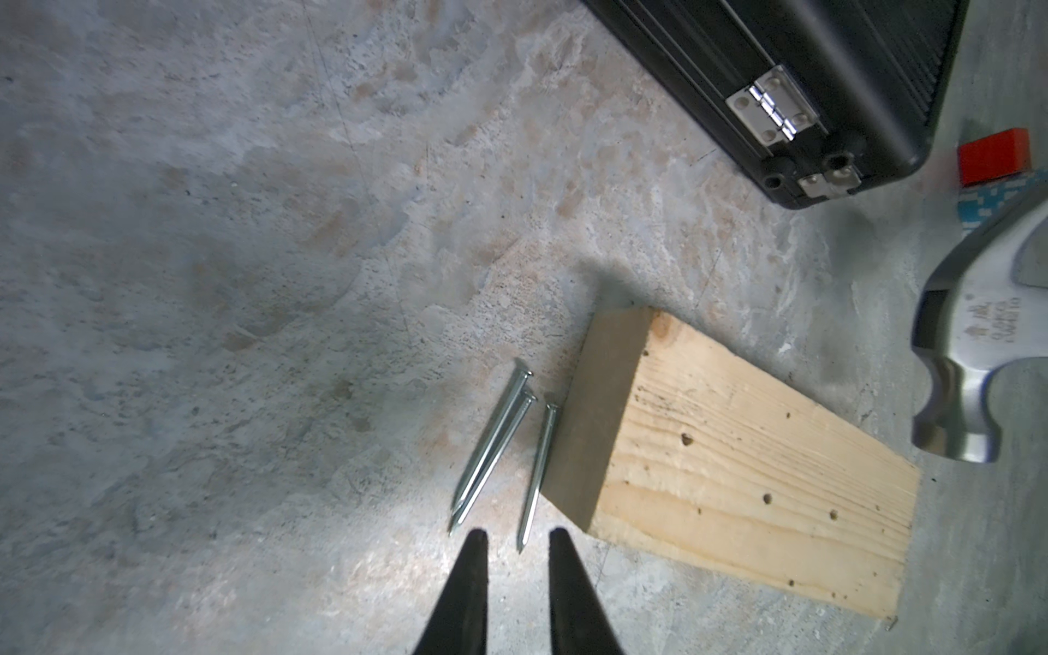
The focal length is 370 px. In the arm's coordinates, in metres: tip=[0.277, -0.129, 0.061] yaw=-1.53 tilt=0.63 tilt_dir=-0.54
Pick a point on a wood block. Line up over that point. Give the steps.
Wood block: pixel (707, 469)
Going straight down, the gripper lands at: (467, 477)
Offset right in the image ≈ 0.085 m
Offset up in the image ≈ 0.004 m
Image right, in the arm's axes = (cos(yaw), sin(yaw)) = (cos(-1.53), sin(-1.53)) = (0.041, -0.999)
Image up, in the arm's axes = (-sin(yaw), cos(yaw)) = (0.999, 0.041)
Move = offset right · image right + offset up · image up = 0.085 · (0.041, -0.999) + 0.004 · (0.999, 0.041) = (0.007, -0.085) m
Target = tip + move = (0.277, -0.129) + (0.007, -0.085) = (0.284, -0.214) m
Distance to move = √(0.007² + (-0.085)²) = 0.085 m
Lined up before moving (within 0.02 m)? 0.085 ≥ 0.02, so no
